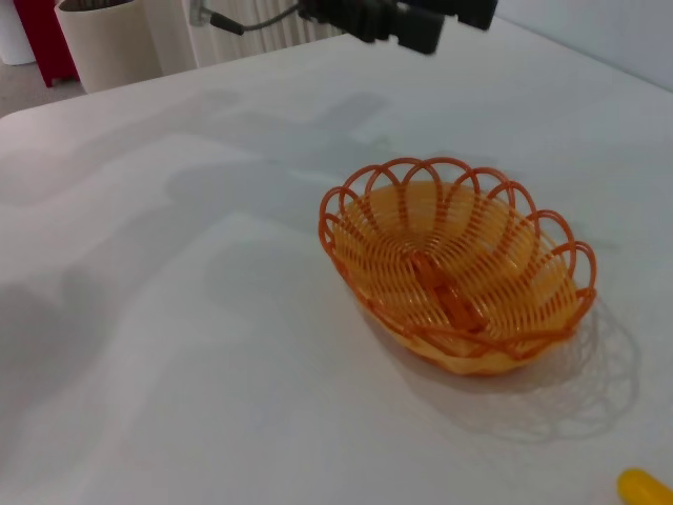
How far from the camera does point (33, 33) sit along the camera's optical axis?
2491 mm

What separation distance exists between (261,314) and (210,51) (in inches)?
56.84

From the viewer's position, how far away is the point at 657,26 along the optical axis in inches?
21.89

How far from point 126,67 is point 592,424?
1931 millimetres

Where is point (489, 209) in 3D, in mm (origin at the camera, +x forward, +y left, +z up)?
(396, -91, 27)

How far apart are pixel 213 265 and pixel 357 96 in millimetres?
281

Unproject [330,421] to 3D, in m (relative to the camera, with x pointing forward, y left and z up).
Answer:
(0.309, 0.006, -0.081)

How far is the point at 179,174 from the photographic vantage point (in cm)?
54.0

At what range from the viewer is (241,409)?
1.055 ft

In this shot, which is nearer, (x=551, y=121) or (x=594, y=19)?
(x=551, y=121)

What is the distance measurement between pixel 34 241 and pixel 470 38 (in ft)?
1.667

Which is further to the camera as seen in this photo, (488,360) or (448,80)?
(448,80)

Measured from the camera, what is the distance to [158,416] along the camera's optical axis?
1.065ft

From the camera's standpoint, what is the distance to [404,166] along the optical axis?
46.5 cm

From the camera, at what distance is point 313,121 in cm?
59.4

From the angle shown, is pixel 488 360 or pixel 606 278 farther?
pixel 606 278

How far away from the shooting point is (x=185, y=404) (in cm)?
32.9
